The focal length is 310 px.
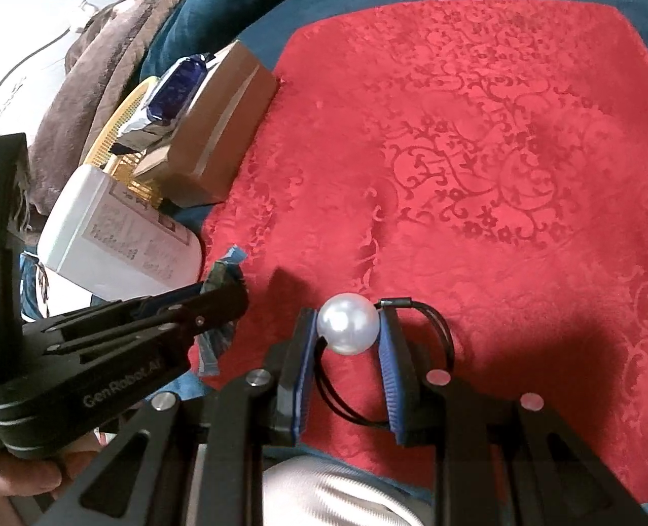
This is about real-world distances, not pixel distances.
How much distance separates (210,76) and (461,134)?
0.245 m

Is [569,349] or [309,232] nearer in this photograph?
[569,349]

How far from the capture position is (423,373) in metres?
0.077

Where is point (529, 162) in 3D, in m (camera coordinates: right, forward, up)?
(0.124, 0.152, 0.059)

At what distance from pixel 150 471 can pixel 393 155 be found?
0.711 ft

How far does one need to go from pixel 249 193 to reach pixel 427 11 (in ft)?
0.937

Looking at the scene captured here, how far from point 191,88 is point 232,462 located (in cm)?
31.0

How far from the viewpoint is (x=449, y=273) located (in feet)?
0.531

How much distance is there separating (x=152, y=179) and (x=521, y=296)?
12.74 inches

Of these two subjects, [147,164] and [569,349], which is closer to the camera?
[569,349]

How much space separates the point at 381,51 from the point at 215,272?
264mm

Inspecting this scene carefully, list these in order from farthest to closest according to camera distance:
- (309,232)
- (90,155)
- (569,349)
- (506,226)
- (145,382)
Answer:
(90,155)
(309,232)
(506,226)
(569,349)
(145,382)

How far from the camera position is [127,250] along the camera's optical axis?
21.5 centimetres

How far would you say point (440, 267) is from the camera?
165 millimetres

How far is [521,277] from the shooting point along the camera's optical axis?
0.140 metres

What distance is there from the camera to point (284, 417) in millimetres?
68

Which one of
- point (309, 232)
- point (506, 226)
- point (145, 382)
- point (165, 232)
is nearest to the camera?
point (145, 382)

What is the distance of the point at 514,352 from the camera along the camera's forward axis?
5.18 inches

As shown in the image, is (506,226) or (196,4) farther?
(196,4)

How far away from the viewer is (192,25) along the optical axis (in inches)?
18.19

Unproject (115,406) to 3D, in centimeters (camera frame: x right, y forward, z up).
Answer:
(-6.3, 7.1, -4.4)

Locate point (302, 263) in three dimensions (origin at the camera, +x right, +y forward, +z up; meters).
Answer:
(-0.015, 0.217, 0.000)

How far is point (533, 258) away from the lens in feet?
0.453
